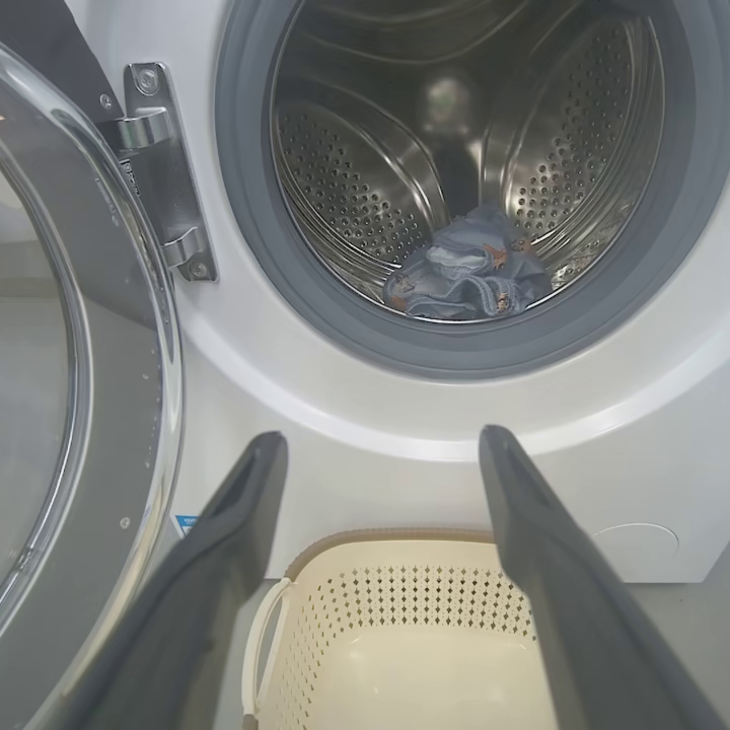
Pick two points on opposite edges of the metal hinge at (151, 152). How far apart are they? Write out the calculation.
Real size ~ 13.3 cm
Edges: (131, 64), (180, 272)
Size in the image = sqrt((180 - 131)**2 + (272 - 64)**2) = 214 px
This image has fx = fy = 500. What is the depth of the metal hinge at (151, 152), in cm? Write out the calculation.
Distance = focal length * real size / size in the image = 500 * 13.3 / 214 = 31.1 cm
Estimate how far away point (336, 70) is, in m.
0.566
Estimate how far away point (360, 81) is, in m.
0.569
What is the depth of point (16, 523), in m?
0.243
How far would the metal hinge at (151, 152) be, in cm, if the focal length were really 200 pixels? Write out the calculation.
Distance = focal length * real size / size in the image = 200 * 13.3 / 214 = 12.4 cm
